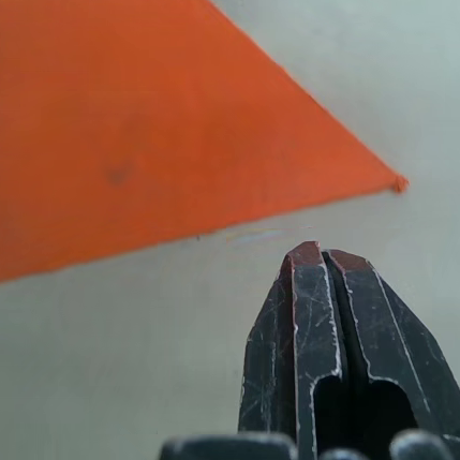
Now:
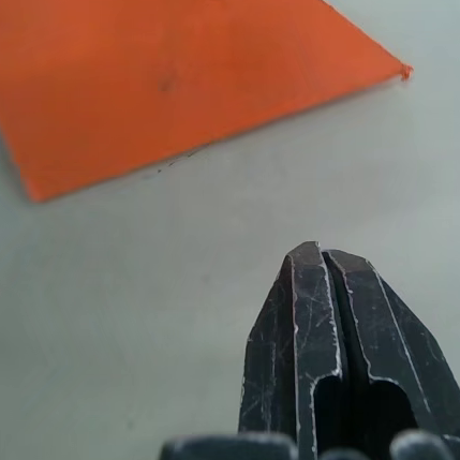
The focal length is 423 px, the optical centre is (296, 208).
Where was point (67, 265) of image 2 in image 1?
[98, 333]
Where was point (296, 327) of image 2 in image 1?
on the gripper
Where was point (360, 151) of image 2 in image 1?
[410, 232]
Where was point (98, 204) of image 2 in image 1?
[136, 271]
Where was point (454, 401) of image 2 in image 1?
on the gripper
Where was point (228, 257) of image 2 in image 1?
hidden
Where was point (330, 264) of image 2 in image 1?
on the gripper
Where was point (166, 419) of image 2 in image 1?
out of view
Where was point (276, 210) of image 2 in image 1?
hidden
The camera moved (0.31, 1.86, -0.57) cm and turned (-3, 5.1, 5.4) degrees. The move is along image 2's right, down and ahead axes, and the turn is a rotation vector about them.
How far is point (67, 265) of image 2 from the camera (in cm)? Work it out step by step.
In image 1: (98, 333)
Lens distortion: small
Corrected for the turn = (98, 333) rotated by (3, -5.1, -5.4) degrees = (66, 335)
Disparity in y = 335 − 265 = 70 px
Pixels from centre = 335 − 208 = 127 px
Depth = (focal length × move down − pixels from centre × move ahead) ÷ disparity = (423 × 1.86 − 127 × (-0.57)) ÷ 70 = (786.78 − (-72.39)) ÷ 70 = 859.17 ÷ 70 = 12.3 cm
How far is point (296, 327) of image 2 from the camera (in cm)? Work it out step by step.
In image 1: it moves with the camera, so can't triangulate
Depth ≈ 6.4 cm
